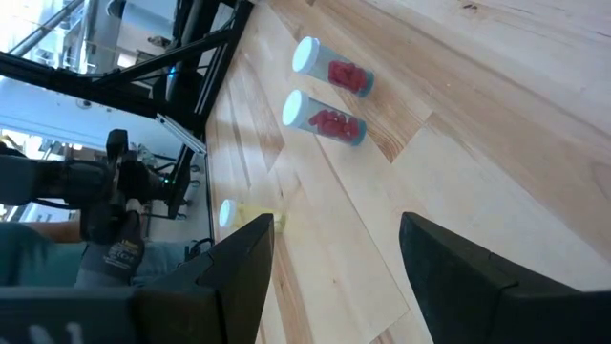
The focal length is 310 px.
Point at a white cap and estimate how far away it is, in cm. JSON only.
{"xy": [306, 52], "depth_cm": 21.3}
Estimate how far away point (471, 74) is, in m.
0.169
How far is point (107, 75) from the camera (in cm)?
64.7
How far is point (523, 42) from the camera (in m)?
0.148
